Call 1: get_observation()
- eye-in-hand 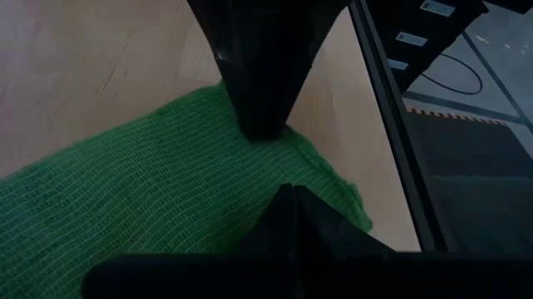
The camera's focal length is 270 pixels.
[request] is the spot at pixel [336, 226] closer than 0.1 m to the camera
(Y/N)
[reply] Y
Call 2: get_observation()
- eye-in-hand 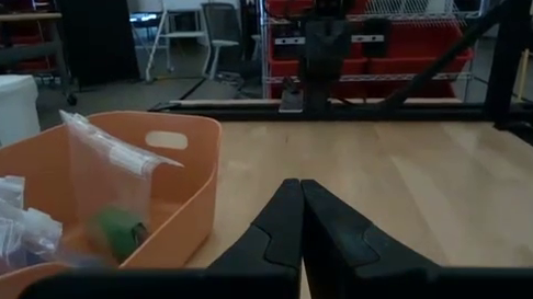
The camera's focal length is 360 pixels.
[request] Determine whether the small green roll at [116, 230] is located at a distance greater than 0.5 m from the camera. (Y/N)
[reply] N
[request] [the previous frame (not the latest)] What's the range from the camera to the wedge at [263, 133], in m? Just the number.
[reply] 0.115
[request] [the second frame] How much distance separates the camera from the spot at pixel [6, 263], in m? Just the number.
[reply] 0.190
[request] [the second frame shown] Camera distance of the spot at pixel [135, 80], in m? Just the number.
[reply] 4.613
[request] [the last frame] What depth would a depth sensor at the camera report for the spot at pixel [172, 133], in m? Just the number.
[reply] 0.427
